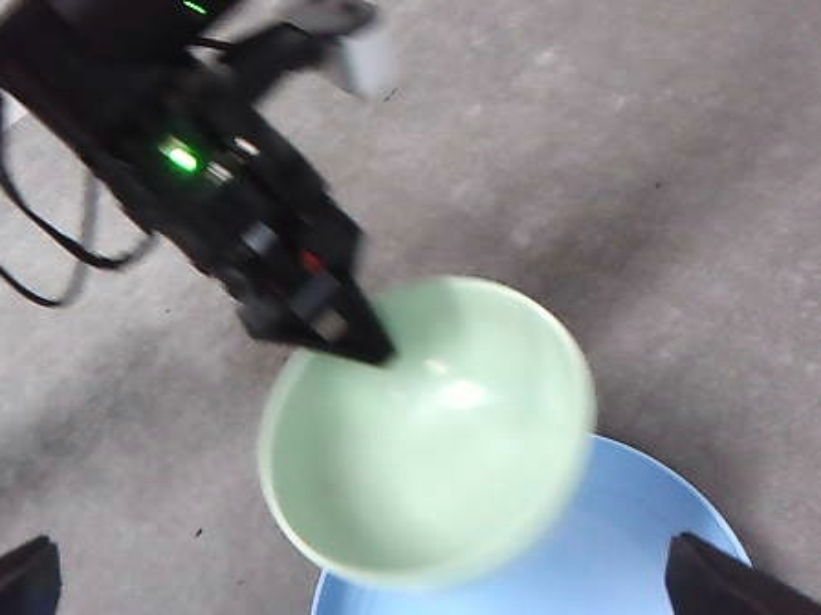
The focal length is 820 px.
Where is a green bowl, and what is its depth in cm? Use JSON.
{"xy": [415, 471], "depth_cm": 35.8}
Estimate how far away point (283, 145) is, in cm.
29.9
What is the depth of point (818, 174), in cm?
49.0
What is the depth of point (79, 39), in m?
0.266
